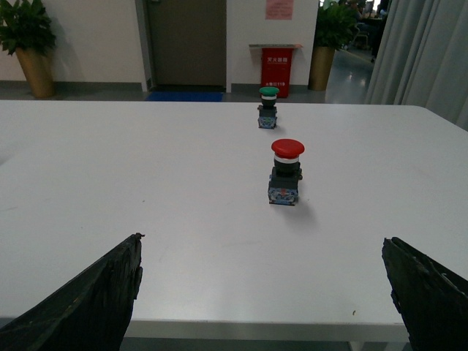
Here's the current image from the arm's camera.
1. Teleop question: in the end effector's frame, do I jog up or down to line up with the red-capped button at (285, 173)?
down
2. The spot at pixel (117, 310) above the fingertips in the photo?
nope
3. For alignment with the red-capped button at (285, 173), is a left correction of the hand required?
nope
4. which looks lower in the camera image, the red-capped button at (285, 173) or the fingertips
the fingertips
